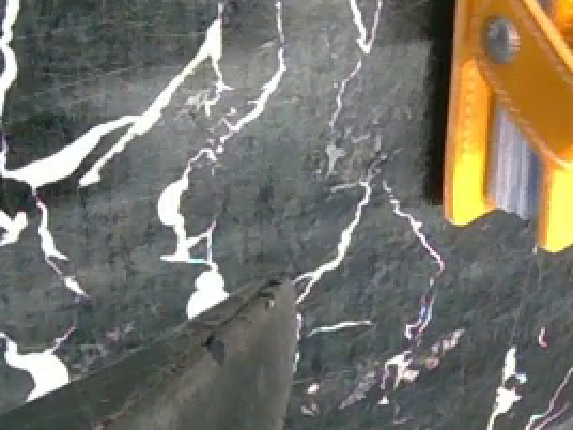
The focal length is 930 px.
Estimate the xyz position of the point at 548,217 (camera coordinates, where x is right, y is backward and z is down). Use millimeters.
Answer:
(58, -201, 1)

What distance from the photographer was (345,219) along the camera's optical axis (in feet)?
0.676

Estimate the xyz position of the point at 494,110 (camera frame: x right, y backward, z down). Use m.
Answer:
(0.045, -0.197, -0.023)

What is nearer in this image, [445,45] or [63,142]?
[63,142]

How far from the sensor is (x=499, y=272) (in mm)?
243

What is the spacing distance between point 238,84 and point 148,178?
23 millimetres

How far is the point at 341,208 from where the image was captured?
20.4cm

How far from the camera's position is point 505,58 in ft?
0.579

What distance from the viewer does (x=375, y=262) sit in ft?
0.714

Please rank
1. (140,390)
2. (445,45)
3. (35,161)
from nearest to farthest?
(140,390) → (35,161) → (445,45)

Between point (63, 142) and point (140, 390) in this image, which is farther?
point (63, 142)

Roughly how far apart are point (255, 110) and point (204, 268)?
35mm

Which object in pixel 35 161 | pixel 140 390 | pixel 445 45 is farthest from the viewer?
pixel 445 45

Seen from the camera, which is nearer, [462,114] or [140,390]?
[140,390]

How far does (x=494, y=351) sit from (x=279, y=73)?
12.1 centimetres

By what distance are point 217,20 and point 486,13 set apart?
5.2cm

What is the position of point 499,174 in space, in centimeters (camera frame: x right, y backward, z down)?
(4.8, -20.6, -0.9)

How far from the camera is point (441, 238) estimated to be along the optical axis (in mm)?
225

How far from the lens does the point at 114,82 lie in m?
0.165

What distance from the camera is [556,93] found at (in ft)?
0.547

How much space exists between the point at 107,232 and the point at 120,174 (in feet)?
0.039

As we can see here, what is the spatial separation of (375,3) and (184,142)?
0.147ft

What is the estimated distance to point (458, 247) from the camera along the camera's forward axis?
0.230 meters
